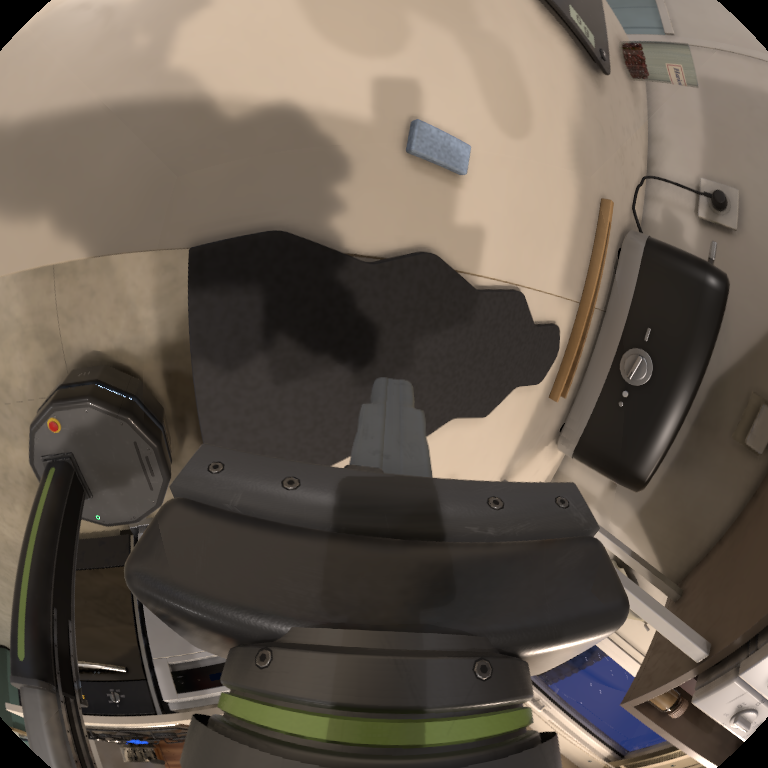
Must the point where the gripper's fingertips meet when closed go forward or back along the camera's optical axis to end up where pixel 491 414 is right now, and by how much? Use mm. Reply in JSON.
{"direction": "forward", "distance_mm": 139}

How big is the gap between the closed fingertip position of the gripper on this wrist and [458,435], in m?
0.144

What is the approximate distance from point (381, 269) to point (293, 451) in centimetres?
11.6

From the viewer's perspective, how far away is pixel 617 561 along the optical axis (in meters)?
0.475

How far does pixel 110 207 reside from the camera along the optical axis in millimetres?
75

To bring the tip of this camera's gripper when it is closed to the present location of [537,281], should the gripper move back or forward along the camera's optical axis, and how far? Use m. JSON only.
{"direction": "forward", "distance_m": 0.087}

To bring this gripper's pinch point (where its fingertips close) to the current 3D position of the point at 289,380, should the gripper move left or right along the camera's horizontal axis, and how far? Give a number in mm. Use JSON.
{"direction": "left", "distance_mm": 53}

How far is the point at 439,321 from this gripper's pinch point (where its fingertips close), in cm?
6.4

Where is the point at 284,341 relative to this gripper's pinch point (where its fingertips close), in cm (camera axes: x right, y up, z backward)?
(-5.3, 2.7, 2.0)

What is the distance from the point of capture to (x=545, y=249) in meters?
0.238

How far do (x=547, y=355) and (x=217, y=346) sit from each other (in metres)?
0.318

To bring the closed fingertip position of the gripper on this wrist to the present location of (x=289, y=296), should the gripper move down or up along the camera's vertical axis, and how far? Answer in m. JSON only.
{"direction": "up", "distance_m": 0.047}

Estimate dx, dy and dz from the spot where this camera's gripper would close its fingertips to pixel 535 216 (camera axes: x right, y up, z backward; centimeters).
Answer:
(12.5, 14.9, -4.9)

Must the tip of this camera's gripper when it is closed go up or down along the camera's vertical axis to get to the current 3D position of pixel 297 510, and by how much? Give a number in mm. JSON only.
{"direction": "down", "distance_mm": 22}

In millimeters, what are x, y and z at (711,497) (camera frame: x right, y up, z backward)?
(620, -215, -309)

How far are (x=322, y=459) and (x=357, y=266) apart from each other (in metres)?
0.120

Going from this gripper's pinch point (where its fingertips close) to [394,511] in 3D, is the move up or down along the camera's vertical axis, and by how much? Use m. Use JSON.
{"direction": "down", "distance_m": 0.023}

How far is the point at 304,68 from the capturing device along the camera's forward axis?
85 mm

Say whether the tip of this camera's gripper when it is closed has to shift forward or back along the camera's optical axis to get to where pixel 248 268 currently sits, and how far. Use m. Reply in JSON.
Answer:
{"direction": "back", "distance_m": 0.046}

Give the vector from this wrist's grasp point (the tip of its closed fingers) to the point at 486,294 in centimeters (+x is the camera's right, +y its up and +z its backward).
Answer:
(7.1, 7.1, -4.5)
